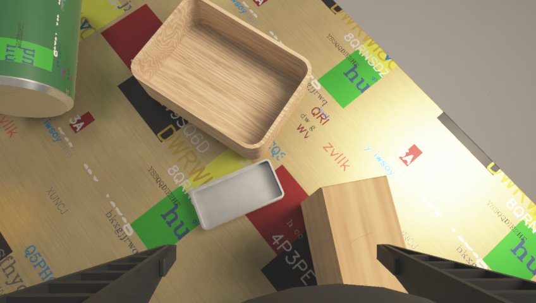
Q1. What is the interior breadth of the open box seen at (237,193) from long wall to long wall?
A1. 1.2 inches

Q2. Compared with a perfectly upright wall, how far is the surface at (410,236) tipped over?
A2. 90 deg

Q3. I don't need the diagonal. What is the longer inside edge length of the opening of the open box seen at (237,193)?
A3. 2.6 inches

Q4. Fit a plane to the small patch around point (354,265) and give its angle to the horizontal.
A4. 0 deg

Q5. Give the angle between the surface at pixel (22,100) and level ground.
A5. 90 deg

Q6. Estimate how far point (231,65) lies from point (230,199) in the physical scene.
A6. 4.8 inches

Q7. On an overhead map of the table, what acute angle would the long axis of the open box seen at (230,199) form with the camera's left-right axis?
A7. 23 deg

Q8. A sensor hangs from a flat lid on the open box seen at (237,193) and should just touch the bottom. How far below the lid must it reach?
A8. 0.4 inches

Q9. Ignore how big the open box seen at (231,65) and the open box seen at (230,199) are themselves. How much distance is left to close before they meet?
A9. 0.2 inches

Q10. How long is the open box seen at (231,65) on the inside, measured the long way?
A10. 4.7 inches

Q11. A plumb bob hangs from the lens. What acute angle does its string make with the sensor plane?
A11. 76 deg

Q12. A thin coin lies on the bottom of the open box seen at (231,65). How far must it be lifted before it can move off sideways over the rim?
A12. 1.4 inches

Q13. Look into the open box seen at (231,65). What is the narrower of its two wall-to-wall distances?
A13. 3.3 inches

